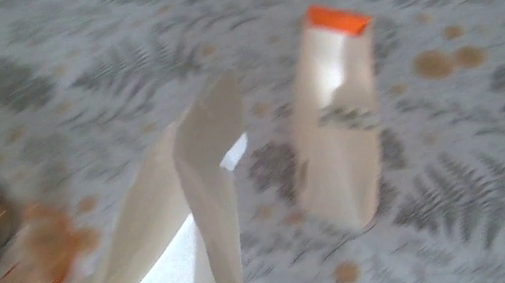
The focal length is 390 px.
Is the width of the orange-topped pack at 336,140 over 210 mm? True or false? false
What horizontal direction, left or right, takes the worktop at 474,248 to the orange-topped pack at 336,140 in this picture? left
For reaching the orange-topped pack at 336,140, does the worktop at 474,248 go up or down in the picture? up
